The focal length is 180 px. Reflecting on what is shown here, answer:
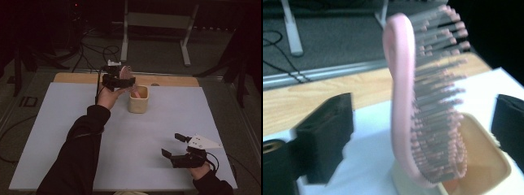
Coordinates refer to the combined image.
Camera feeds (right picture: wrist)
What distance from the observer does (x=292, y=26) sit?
1302mm

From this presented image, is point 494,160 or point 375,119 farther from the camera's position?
point 375,119

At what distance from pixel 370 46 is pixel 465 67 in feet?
3.535

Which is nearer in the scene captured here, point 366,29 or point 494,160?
point 494,160

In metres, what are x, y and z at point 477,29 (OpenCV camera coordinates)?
(0.610, -0.492, 1.231)

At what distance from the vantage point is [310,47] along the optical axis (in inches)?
50.34

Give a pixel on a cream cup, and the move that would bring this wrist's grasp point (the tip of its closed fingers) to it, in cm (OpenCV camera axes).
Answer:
(478, 162), offset (7.5, 6.3, 7.3)

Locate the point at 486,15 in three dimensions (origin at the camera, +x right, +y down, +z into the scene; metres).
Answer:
(0.618, -0.553, 1.132)

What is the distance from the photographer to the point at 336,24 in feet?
4.952

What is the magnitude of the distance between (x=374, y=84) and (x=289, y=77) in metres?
0.917

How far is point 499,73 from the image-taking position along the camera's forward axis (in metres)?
0.436

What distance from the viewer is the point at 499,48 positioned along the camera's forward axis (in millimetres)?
1071

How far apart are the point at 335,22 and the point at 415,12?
91.1cm

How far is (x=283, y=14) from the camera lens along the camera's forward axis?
57.02 inches

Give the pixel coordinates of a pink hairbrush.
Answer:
[421,106]

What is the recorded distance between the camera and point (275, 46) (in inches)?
47.92

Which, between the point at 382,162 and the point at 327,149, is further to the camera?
the point at 382,162

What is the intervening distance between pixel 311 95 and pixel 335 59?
999mm

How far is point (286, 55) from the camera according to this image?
1184 mm
